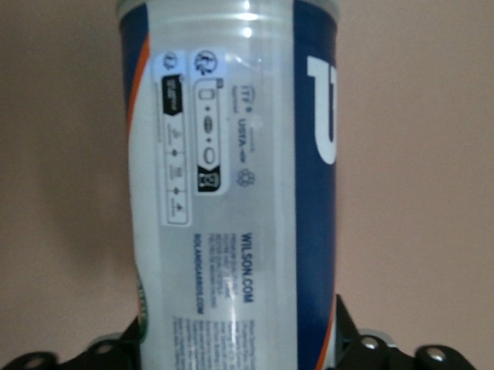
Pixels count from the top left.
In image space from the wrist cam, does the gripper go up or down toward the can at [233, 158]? up
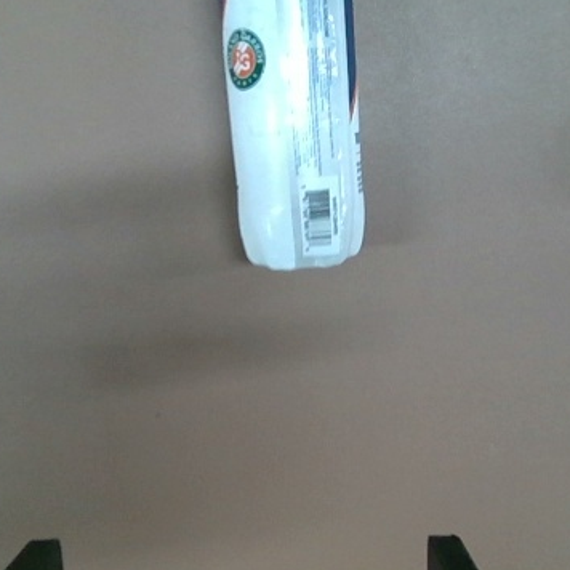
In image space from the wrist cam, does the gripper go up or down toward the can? up
